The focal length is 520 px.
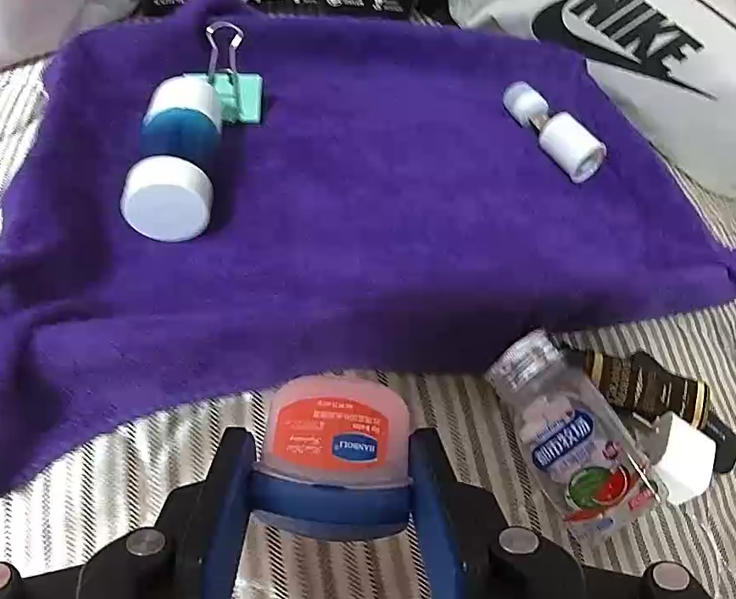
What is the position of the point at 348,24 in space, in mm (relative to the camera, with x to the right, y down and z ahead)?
(-9, -169, 288)

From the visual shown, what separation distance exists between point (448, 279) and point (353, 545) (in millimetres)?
120

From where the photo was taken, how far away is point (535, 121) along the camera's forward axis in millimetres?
303

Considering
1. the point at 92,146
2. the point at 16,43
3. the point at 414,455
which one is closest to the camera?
the point at 414,455

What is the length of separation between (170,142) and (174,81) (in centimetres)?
4.7

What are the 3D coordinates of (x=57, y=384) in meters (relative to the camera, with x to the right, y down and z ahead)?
(-0.101, 0.028, 0.147)

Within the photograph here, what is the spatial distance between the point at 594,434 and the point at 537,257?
107mm

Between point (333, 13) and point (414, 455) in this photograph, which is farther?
point (333, 13)

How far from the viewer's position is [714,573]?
0.174 metres

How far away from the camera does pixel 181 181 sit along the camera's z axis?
187mm

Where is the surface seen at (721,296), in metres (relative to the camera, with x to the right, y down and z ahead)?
(0.195, -0.003, 0.238)

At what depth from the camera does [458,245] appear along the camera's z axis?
0.241m

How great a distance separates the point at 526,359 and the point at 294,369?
84mm

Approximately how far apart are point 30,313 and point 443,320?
5.51 inches

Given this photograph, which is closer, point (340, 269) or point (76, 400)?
point (76, 400)

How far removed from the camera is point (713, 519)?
0.189 meters

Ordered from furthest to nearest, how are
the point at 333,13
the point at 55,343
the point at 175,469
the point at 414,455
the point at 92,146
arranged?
the point at 333,13 → the point at 92,146 → the point at 175,469 → the point at 55,343 → the point at 414,455

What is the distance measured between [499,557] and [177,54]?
0.945 feet

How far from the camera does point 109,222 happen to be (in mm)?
207

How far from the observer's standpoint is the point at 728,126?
0.298 metres

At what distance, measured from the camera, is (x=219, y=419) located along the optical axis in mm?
177

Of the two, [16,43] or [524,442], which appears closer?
[524,442]

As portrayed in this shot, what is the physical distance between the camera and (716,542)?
0.183 meters
